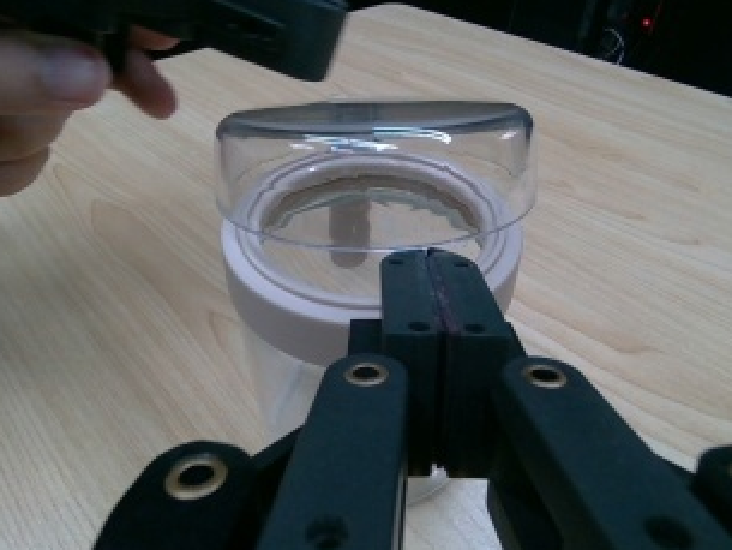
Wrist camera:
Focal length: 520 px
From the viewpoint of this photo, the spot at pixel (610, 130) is 39 cm away.
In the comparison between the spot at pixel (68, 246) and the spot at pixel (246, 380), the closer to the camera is the spot at pixel (246, 380).
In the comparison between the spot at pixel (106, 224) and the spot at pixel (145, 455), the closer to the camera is the spot at pixel (145, 455).
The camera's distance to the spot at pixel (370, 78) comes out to 46 cm.
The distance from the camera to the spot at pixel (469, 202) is 13 cm.
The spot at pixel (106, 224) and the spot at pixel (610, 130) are 35 cm apart.
